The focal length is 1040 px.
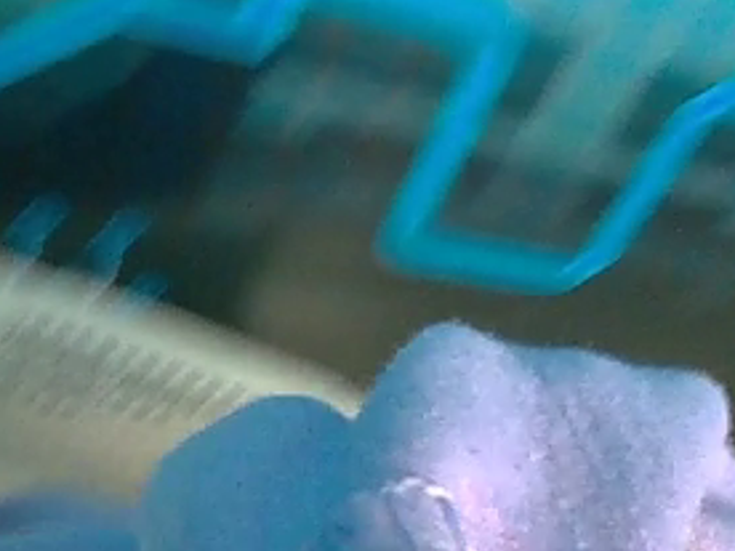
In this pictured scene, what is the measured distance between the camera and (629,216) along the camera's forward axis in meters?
0.546

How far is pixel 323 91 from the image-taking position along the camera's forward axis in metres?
0.463

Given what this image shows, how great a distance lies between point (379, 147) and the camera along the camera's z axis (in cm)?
49.0

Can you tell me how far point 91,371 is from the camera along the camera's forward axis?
1.699 ft

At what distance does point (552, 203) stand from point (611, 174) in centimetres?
3.4

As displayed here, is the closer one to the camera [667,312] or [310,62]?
[310,62]

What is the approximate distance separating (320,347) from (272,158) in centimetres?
13.7

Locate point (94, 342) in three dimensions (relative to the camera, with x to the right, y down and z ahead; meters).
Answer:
(-0.127, 0.031, 0.504)

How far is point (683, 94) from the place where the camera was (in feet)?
1.613

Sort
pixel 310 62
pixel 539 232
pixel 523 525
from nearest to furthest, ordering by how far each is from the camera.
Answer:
pixel 523 525
pixel 310 62
pixel 539 232

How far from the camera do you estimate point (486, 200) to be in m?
0.523

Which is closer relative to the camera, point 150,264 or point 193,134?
point 193,134

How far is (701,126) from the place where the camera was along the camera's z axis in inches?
20.02

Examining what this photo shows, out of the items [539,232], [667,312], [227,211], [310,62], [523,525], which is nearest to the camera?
[523,525]

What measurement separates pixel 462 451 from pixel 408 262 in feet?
1.542

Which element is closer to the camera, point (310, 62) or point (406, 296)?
point (310, 62)

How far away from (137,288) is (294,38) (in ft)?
0.535

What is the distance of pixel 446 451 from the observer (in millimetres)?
76

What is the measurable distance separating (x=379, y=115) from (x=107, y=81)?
0.392 ft

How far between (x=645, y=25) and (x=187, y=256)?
0.809ft

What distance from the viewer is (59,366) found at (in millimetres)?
516

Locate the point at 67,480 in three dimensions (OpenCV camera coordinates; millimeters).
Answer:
(-155, 106, 562)

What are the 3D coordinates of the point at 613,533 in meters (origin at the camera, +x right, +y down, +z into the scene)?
(0.019, 0.020, 0.079)
